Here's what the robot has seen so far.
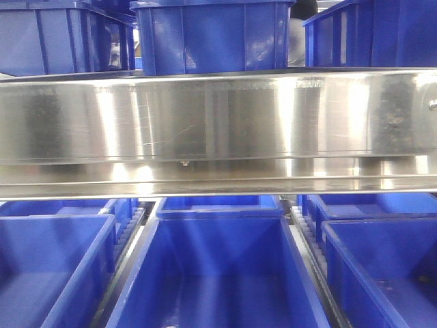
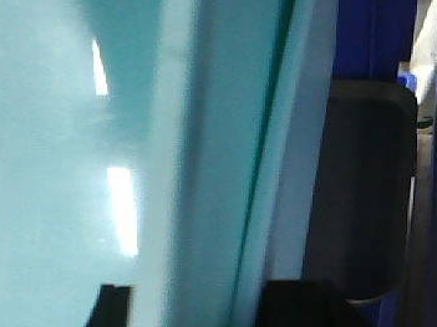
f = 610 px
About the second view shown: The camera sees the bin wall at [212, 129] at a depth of 8.1 cm.
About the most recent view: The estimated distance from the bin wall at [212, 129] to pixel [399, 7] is 50.7 cm.
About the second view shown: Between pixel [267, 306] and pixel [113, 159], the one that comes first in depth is pixel [267, 306].
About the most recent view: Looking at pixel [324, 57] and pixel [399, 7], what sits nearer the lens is pixel [324, 57].
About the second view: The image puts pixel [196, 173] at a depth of 7.8 cm.
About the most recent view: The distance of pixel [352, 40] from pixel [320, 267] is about 22.3 cm.
